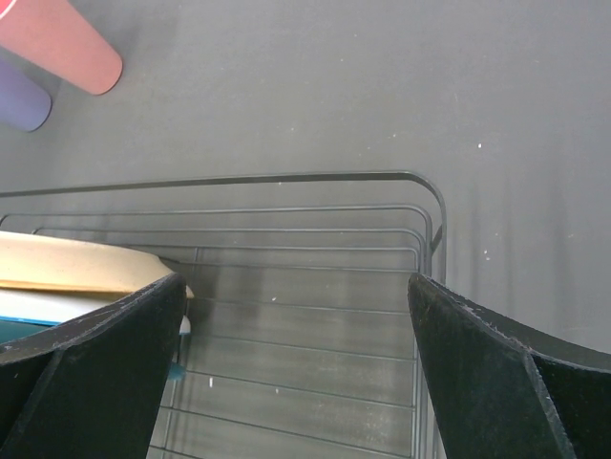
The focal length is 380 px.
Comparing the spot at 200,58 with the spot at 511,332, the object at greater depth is the spot at 200,58.
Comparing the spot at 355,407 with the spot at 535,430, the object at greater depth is the spot at 355,407.
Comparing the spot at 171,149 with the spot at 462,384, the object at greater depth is the spot at 171,149.
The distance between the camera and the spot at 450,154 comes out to 295 mm.
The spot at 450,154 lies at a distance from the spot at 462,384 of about 232 mm.
